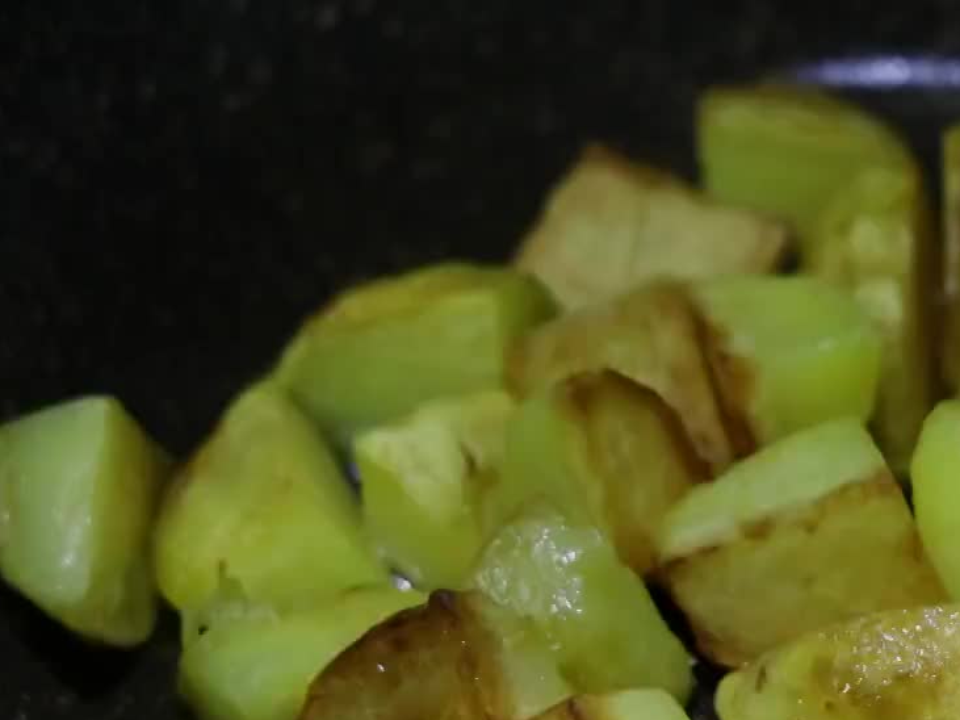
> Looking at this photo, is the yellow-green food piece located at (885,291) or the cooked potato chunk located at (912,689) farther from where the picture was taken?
The yellow-green food piece
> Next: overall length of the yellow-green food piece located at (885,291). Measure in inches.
1.6 in
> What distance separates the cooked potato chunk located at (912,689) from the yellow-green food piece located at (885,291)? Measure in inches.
2.7 in
